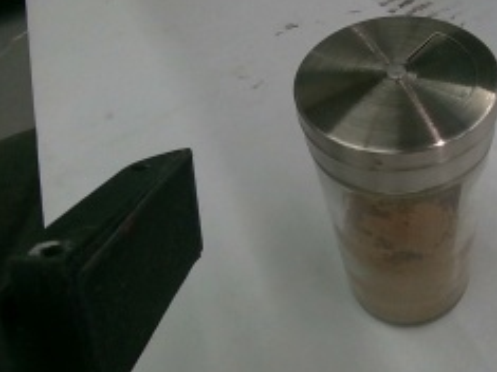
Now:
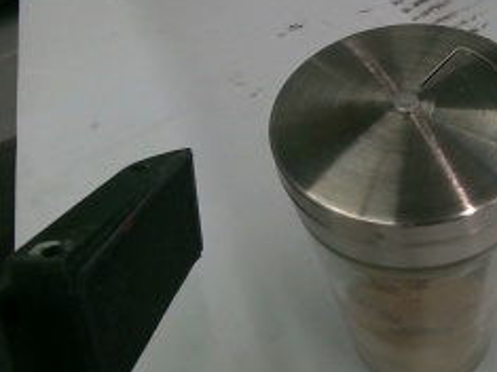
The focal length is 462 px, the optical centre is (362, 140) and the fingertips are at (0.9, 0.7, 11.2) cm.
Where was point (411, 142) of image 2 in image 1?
[399, 99]
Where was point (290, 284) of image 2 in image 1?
[294, 248]
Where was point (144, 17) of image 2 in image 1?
[149, 18]
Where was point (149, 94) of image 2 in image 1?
[158, 87]
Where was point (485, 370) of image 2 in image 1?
[462, 308]
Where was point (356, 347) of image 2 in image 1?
[353, 288]
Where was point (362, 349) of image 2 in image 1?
[359, 287]
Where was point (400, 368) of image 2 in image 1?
[392, 298]
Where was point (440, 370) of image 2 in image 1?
[425, 302]
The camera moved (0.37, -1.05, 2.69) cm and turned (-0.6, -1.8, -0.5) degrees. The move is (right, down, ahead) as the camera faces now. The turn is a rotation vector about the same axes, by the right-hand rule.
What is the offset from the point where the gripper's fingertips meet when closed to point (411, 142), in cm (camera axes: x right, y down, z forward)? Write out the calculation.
In image 1: (399, 99)
Lens distortion: small
With the camera's turn undone = (399, 99) rotated by (0.6, 1.8, 0.5) degrees = (414, 94)
Parallax in y = 94 − 142 = -48 px
Pixels from centre = 94 − 140 = -46 px
Depth = (focal length × move down − pixels from centre × move ahead) ÷ parallax = (462 × (-1.05) − (-46) × 2.69) ÷ (-48) = (-485.1 − (-123.74)) ÷ (-48) = -361.36 ÷ (-48) = 7.5 cm
Right of the camera = (x − centre x) × depth ÷ focal length = (411 − 362) × 7.5 ÷ 462 = 0.8 cm
Down from the camera = (y − centre y) × depth ÷ focal length = (142 − 140) × 7.5 ÷ 462 = 0.0 cm
From the fingertips = (right, down, depth) − fingertips = (0.8, 0.0, 7.5) − (0.9, 0.7, 11.2) = (-0.1, -0.7, -3.7) cm
Between the fingers? maybe
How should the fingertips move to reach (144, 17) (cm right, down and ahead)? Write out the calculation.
In image 1: (149, 18)
Lens distortion: small
With the camera's turn undone = (149, 18) rotated by (0.6, 1.8, 0.5) degrees = (167, 13)
Parallax in x = 167 − 144 = 23 px
Pixels from centre = 167 − 362 = -195 px
Depth = (focal length × move right − pixels from centre × move ahead) ÷ parallax = (462 × 0.37 − (-195) × 2.69) ÷ 23 = (170.94 − (-524.55)) ÷ 23 = 695.49 ÷ 23 = 30.2 cm
Right of the camera = (x − centre x) × depth ÷ focal length = (144 − 362) × 30.2 ÷ 462 = -14.3 cm
Down from the camera = (y − centre y) × depth ÷ focal length = (17 − 140) × 30.2 ÷ 462 = -8.0 cm
From the fingertips = (right, down, depth) − fingertips = (-14.3, -8.0, 30.2) − (0.9, 0.7, 11.2) = (-15.2, -8.7, 19.0) cm
Between the fingers? no
